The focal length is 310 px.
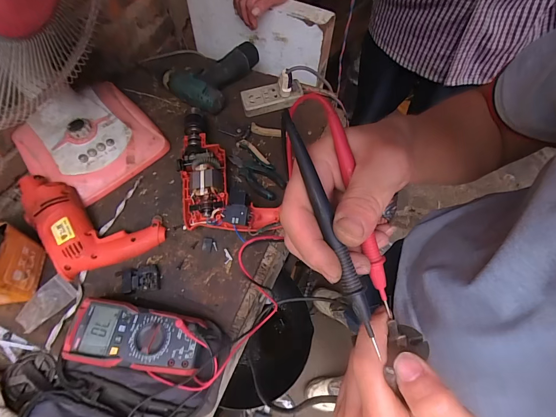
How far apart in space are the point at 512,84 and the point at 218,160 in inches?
17.28

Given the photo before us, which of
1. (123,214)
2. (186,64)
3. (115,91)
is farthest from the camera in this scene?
(186,64)

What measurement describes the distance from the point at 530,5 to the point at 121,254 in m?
0.877

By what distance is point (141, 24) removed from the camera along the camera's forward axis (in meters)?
0.892

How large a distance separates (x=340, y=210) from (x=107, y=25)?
2.940 ft

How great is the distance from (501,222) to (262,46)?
66.9 cm

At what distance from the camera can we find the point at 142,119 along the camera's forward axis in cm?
65.2

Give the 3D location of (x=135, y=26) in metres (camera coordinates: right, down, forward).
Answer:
(-0.396, -0.507, 0.874)

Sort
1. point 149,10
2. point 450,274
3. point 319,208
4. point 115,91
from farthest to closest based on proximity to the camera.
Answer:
point 149,10 → point 115,91 → point 450,274 → point 319,208

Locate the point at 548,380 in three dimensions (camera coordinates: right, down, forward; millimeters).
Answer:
(201, 128, 234)

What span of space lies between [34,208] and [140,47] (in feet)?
1.938

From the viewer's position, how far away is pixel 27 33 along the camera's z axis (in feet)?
1.258

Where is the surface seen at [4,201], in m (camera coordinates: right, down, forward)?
(-0.612, -0.015, 0.702)

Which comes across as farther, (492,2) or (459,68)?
(459,68)

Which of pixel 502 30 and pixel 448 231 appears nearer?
pixel 448 231

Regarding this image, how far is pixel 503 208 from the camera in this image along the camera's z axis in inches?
14.21

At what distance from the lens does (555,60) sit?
0.835 ft

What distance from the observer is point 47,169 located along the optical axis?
585mm

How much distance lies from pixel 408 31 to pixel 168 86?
563 mm

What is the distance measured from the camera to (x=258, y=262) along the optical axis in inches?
21.23

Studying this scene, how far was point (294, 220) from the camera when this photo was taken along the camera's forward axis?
18.0 centimetres

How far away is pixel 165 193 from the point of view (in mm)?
604

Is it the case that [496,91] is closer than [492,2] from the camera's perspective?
Yes
